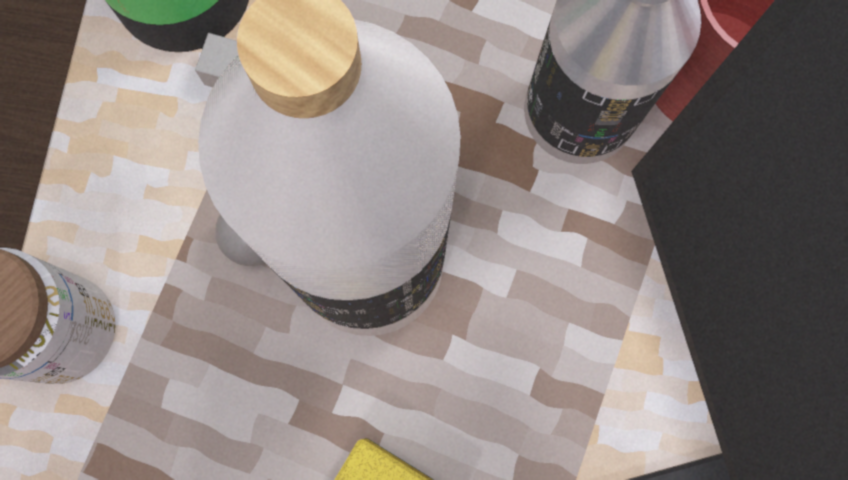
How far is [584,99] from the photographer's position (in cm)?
44.0

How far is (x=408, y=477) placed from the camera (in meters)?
0.460

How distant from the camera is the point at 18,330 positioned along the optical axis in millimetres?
409

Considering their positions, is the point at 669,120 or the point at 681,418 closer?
the point at 681,418

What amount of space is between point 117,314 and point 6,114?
3.346 ft

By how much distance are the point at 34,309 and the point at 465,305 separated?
232mm

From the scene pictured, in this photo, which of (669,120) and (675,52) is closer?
(675,52)

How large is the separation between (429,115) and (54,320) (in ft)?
0.821

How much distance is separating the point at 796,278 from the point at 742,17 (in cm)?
32.7

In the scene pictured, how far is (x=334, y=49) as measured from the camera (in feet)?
0.716

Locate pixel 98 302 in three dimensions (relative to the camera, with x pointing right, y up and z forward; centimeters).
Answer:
(-18.1, -3.5, 49.1)

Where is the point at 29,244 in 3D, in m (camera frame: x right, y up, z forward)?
(-0.236, -0.003, 0.527)

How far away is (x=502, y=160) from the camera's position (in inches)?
21.11

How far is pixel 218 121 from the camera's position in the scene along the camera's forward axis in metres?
0.274

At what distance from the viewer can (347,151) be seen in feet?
0.817

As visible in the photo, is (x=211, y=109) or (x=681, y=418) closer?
(x=211, y=109)

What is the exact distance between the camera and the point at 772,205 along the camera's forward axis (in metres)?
0.272

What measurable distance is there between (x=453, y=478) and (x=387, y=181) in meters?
0.280

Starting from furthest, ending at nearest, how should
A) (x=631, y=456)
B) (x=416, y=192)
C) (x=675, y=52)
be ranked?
(x=631, y=456) → (x=675, y=52) → (x=416, y=192)

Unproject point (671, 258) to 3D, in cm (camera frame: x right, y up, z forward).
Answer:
(10.6, -0.8, 37.9)

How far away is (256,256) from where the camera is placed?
49.4cm

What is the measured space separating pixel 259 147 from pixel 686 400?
1.136 feet

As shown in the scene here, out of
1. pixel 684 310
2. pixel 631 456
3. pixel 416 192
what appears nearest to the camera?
pixel 416 192
